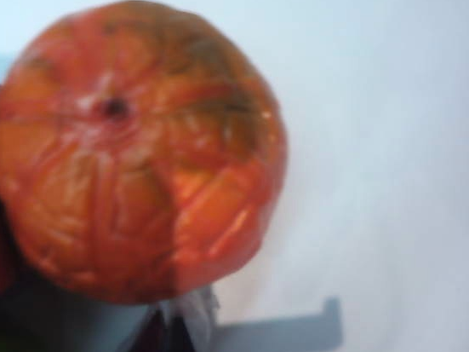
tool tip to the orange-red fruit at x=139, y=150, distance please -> 5cm
